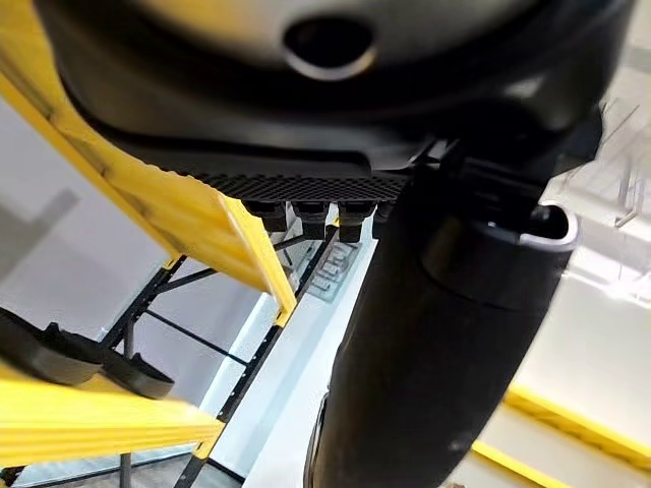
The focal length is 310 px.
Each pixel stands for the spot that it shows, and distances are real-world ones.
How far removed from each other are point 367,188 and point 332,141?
2.1cm

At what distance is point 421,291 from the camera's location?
0.194 feet

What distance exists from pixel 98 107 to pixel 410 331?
72 millimetres

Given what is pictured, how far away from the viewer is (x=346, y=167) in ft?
0.205

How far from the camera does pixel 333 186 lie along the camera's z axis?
0.075 m

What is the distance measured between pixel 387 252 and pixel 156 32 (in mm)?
53

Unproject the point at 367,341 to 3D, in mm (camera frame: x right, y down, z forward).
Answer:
(6, 19, 68)

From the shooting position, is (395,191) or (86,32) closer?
(86,32)

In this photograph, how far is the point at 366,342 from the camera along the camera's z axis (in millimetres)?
68

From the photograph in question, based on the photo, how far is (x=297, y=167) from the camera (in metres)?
0.064

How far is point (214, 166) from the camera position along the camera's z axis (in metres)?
0.065

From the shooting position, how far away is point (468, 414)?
0.067m

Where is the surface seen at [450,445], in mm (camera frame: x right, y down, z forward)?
(25, 44, 70)

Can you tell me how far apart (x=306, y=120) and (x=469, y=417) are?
70 millimetres

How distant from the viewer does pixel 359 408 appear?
0.071 m

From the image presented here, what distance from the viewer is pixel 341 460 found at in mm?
78

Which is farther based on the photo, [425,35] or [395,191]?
[395,191]

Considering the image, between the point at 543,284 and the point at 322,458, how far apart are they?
0.074m

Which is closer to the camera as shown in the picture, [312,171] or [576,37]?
[576,37]

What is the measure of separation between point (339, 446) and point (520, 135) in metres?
0.079

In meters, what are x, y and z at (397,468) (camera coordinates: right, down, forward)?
(0.014, 0.051, 0.074)
